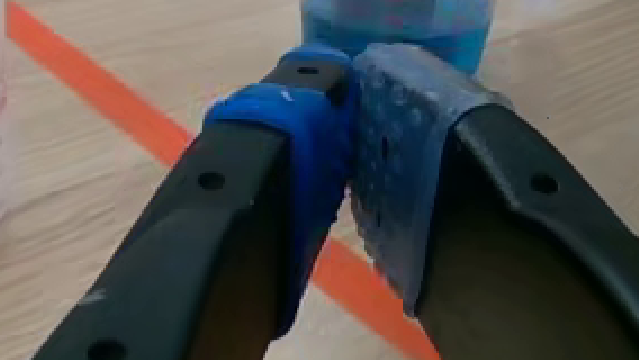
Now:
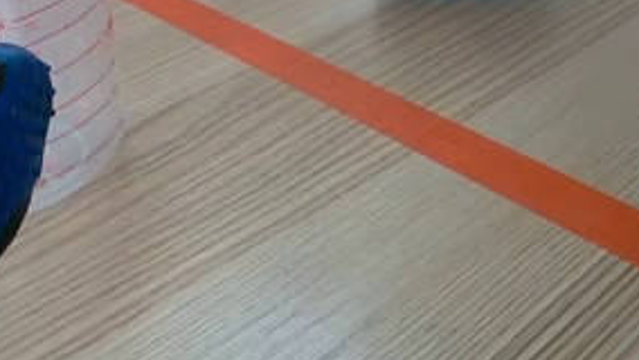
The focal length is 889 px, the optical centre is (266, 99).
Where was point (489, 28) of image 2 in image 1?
hidden
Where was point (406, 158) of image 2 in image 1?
hidden
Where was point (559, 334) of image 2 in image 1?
out of view
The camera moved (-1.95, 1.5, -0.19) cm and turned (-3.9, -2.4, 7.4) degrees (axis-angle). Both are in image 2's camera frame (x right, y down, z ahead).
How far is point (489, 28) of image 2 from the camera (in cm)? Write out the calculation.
In image 1: hidden, so can't triangulate
Depth ~ 32.9 cm
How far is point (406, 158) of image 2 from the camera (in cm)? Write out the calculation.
In image 1: hidden, so can't triangulate
Depth ~ 26.2 cm
